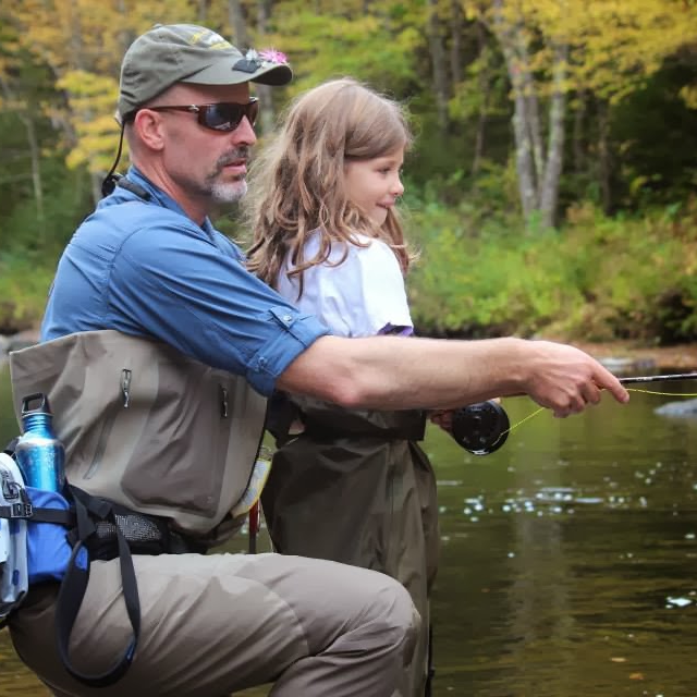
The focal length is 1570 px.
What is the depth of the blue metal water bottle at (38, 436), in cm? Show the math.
Edge pixels: (39, 393), (38, 490)
True span: about 16.0 cm
Span in the image = sqrt((39 - 38)^2 + (490 - 393)^2) = 97 px
Depth = focal length * true span / span in the image = 1570 * 16.0 / 97 = 259.0 cm
